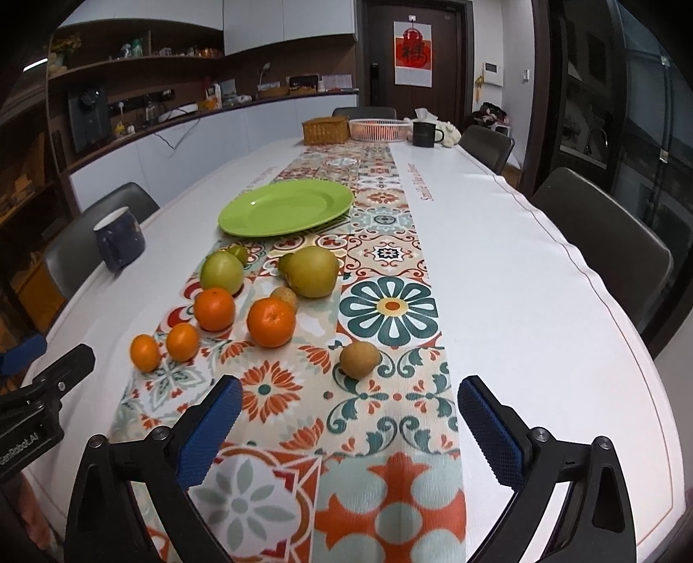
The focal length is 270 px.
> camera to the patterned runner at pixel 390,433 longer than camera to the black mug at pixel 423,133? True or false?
False
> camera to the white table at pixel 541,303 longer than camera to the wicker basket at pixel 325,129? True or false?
False
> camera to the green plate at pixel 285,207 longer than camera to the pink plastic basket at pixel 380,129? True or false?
False
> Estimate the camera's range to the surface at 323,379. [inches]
7.6 inches
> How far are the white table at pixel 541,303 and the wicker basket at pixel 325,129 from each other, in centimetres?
91.1 centimetres
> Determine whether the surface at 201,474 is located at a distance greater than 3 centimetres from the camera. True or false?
True
